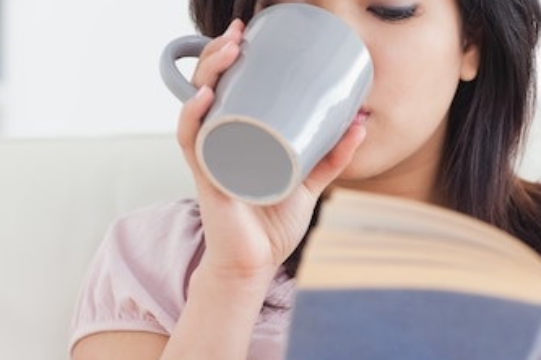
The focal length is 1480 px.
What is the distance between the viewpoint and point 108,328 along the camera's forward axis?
143cm

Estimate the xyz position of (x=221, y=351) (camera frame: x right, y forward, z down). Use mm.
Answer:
(-42, 1298, 149)

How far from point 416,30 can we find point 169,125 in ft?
6.98

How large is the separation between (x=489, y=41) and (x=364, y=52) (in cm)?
35

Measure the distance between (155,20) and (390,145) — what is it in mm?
2156

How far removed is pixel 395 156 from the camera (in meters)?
1.38

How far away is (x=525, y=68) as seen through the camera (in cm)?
151

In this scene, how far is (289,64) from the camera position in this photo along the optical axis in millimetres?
1098

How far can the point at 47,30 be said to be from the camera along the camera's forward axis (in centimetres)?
343

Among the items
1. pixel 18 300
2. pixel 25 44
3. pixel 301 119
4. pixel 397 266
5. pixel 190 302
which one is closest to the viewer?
pixel 397 266

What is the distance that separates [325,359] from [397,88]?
1.52 ft

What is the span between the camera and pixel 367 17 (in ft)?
4.37

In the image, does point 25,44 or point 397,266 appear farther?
point 25,44

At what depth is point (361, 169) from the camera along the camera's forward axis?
53.6 inches

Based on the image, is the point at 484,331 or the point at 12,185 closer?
the point at 484,331

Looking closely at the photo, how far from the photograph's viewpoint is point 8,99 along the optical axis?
10.9 ft

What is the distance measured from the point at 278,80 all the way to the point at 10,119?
7.62 feet

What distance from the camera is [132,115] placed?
3475mm

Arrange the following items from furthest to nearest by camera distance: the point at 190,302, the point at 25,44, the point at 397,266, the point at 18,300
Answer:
the point at 25,44 > the point at 18,300 > the point at 190,302 > the point at 397,266

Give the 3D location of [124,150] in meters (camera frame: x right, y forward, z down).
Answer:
(-0.17, 1.68, -0.03)

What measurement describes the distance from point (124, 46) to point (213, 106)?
2383 millimetres

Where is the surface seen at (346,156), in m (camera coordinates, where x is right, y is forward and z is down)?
(0.06, 1.22, -0.02)

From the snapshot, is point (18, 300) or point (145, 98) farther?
point (145, 98)
